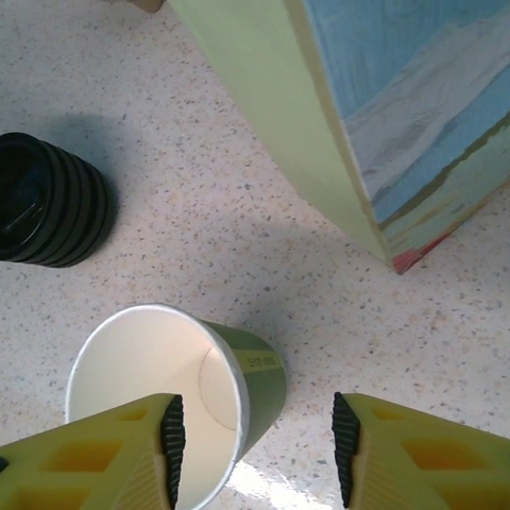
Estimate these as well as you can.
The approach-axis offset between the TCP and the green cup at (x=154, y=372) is 116 mm.
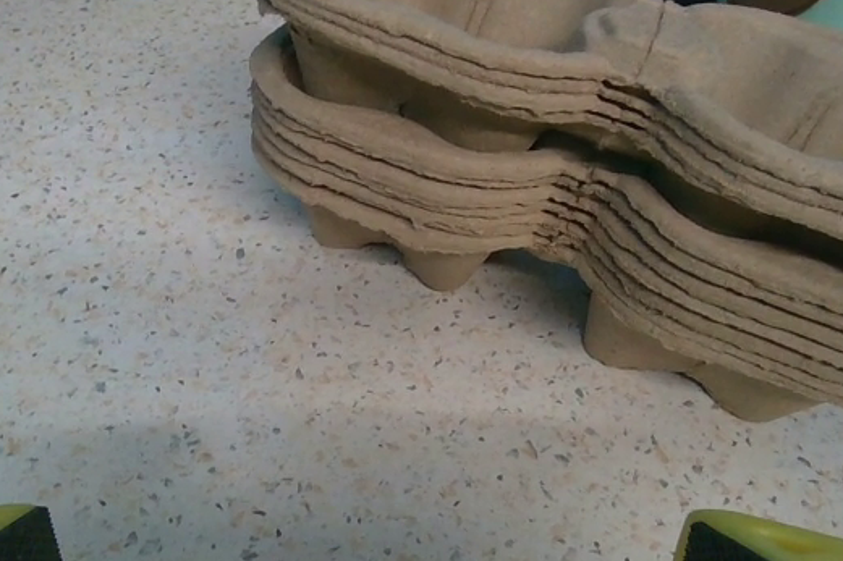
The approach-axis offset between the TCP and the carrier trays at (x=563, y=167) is 95 mm.
